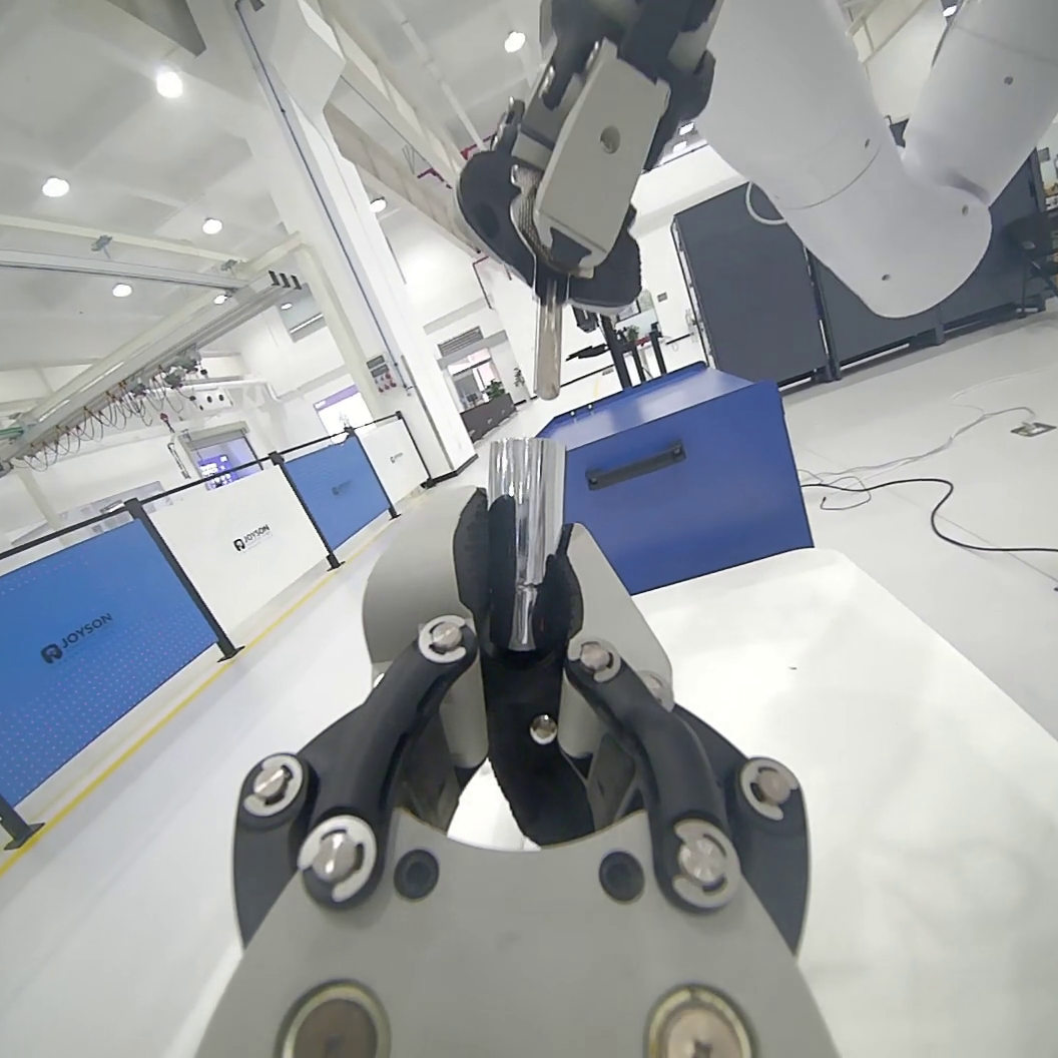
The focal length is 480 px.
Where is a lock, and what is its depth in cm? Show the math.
Location: (523, 499)
Endpoints: (519, 646), (526, 438)
Span in the image = √((526 − 519)² + (646 − 438)²) = 208 px
Physical span ≈ 4.9 cm
Depth = focal length × physical span / span in the image = 480 × 4.9 / 208 = 11.3 cm
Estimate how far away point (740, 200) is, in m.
3.511
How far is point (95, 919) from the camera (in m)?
1.328
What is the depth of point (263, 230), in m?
5.229
